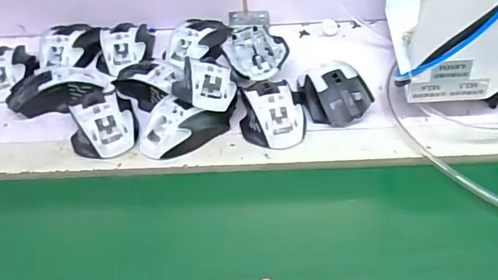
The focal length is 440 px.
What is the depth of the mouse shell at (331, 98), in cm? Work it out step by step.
Opposite edges: (320, 65), (350, 122)
Physical size ~ 7.7 cm
Size in pixels = sqrt((350 - 320)**2 + (122 - 65)**2) = 64 px
Depth = focal length * physical size / size in pixels = 440 * 7.7 / 64 = 52.9 cm
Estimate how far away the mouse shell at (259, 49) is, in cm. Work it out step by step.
Opposite edges: (222, 50), (289, 50)
Physical size ~ 8.8 cm
Size in pixels = 289 - 222 = 67 px
Depth = focal length * physical size / size in pixels = 440 * 8.8 / 67 = 57.8 cm
